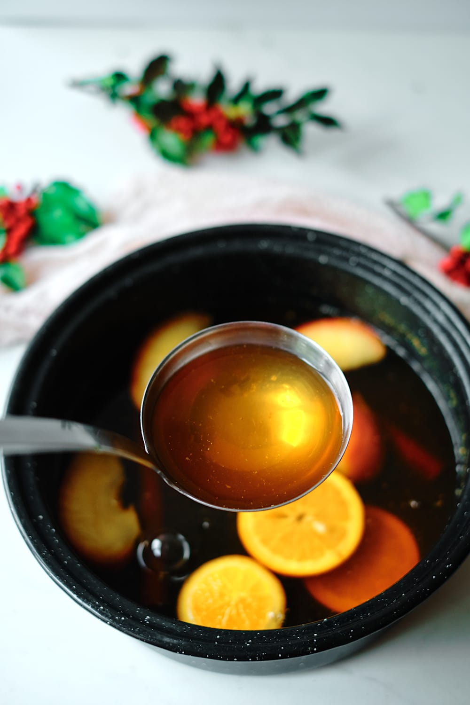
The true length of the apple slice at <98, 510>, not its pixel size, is seven centimetres.
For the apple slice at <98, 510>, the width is four centimetres.
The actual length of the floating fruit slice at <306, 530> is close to seven centimetres.
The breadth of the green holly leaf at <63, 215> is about four centimetres.
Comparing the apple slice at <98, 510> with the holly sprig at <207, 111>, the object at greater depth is the holly sprig.
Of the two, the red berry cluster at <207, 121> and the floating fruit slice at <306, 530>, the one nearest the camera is the floating fruit slice.
